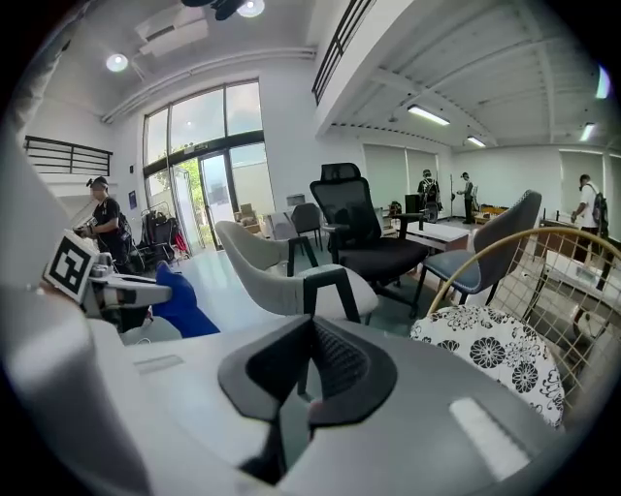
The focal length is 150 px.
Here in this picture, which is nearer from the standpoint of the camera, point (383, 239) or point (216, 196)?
point (383, 239)

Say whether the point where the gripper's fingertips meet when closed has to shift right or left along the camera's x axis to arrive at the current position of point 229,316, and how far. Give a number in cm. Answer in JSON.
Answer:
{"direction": "left", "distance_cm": 75.6}

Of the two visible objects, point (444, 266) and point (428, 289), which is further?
point (428, 289)

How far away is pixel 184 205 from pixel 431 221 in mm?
6034

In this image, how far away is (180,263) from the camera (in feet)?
9.30

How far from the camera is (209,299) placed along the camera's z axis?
1.41 meters

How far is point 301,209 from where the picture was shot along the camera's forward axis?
6.701ft

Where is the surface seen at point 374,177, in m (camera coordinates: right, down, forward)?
(1.575, -1.782, 3.491)

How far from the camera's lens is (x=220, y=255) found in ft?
9.90

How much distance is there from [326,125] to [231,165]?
229.4 centimetres

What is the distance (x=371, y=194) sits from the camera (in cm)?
359.8

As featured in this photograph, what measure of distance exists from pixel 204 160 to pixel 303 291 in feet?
13.57

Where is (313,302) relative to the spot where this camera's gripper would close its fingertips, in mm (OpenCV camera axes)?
(7, 96, 259)

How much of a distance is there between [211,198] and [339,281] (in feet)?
12.70

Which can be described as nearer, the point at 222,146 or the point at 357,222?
the point at 357,222

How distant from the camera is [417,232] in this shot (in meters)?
1.10

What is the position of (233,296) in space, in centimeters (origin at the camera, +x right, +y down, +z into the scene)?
(-88.4, 56.6, 143.9)

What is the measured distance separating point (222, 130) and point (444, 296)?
187.59 inches

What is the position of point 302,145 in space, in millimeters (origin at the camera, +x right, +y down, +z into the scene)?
(-266, -2260, 2936)

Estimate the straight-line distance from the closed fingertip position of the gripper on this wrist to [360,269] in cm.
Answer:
64.2

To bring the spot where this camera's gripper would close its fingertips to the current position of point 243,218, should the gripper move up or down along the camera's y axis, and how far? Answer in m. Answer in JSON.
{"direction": "up", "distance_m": 0.576}

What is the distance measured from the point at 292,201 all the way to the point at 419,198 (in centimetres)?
318.8

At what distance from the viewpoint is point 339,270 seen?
36.7 cm

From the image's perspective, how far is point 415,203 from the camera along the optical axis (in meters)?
3.31

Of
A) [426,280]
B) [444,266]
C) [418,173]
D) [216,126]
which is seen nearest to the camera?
[444,266]

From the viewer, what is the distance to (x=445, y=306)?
2.679ft

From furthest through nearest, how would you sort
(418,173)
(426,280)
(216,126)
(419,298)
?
(418,173) > (216,126) > (426,280) > (419,298)
